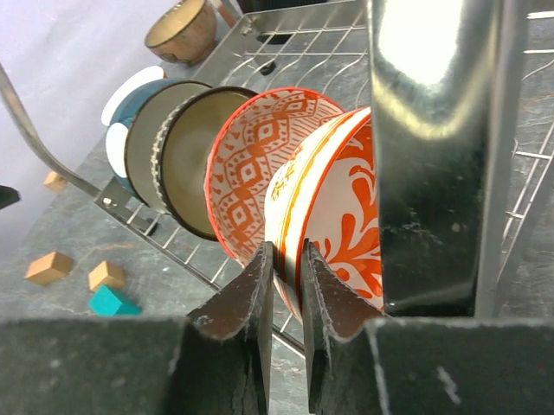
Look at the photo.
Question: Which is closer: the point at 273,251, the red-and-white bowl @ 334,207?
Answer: The point at 273,251.

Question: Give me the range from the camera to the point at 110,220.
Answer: 51 cm.

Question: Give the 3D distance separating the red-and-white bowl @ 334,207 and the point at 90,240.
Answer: 42 cm.

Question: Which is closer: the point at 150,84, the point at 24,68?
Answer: The point at 150,84.

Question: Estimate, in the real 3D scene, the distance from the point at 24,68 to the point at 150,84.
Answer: 49 cm.

